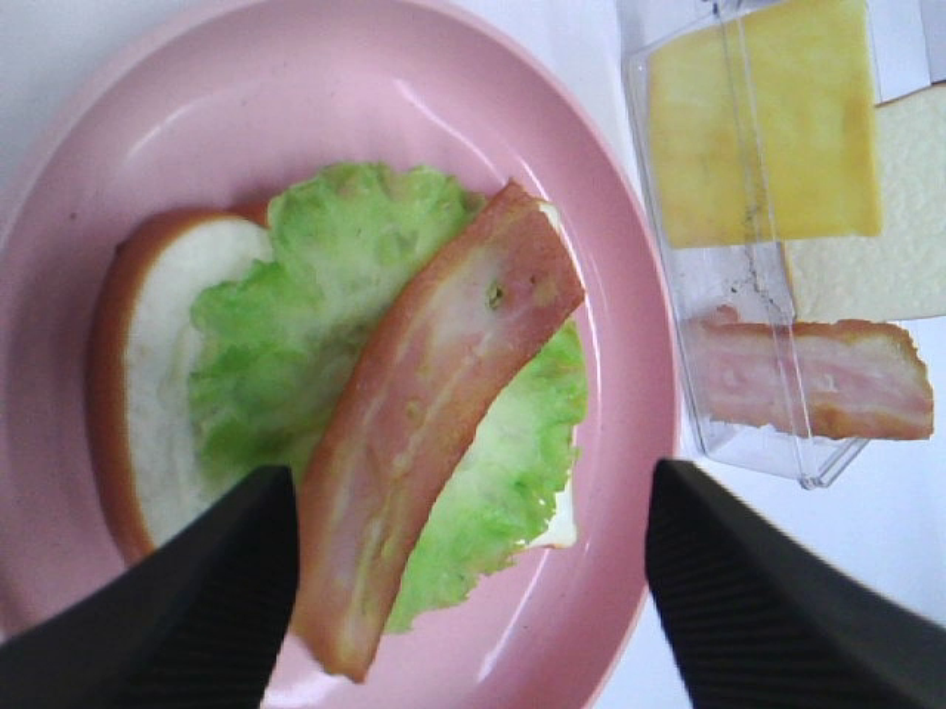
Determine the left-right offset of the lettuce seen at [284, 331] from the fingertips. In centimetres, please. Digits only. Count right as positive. -4.0
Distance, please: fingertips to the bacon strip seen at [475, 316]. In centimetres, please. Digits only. 7.4
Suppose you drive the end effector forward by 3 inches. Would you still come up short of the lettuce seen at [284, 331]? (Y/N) N
